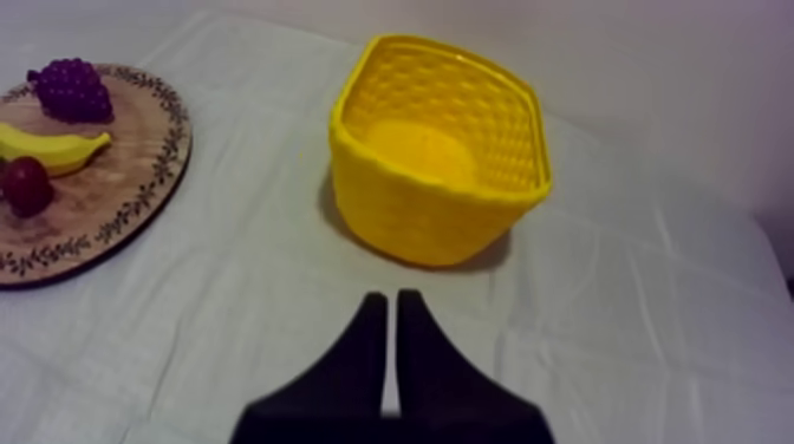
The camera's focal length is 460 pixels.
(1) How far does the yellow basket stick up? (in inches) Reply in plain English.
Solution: I'd say 4.3 inches.
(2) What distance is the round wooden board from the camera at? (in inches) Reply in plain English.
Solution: Roughly 12.9 inches from the viewpoint.
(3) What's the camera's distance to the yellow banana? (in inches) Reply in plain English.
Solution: The depth is 12.8 inches.
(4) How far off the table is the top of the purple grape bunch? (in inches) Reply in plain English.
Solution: Its top is 1.8 inches up.
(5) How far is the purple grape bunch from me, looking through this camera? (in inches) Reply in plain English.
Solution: 14.2 inches from the camera.
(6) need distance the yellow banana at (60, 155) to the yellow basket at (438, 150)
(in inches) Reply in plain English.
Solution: Close to 15.4 inches.
